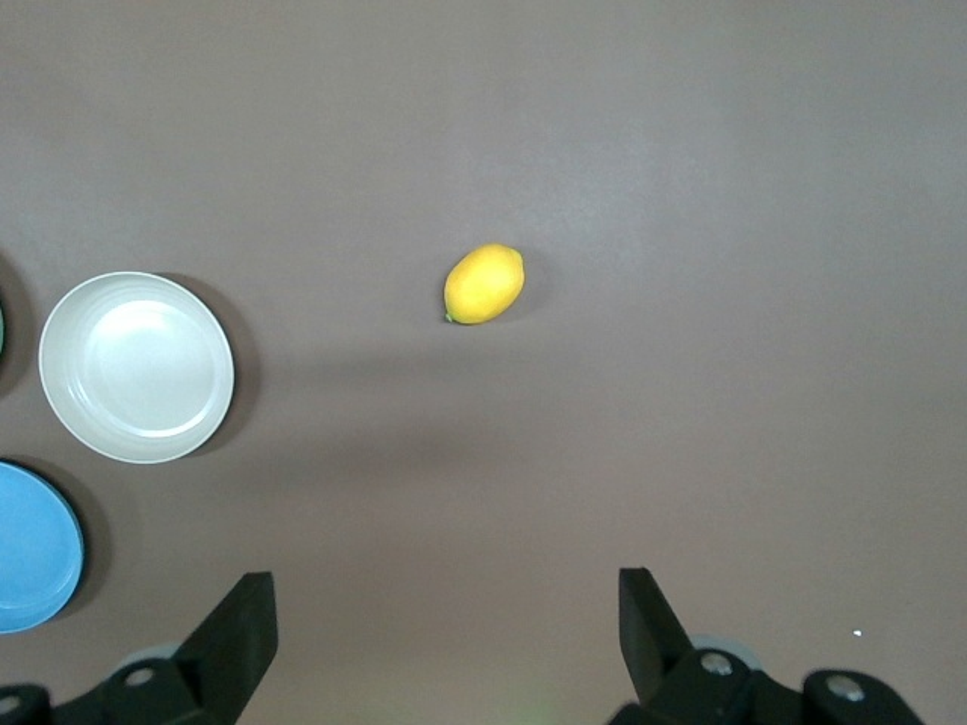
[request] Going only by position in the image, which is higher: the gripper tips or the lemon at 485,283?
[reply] the lemon at 485,283
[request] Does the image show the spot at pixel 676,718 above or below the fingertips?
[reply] below
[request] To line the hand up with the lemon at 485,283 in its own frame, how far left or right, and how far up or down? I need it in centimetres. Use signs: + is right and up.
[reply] [1.3, 9.1]
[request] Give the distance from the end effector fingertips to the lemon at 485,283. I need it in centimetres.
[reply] 39.7
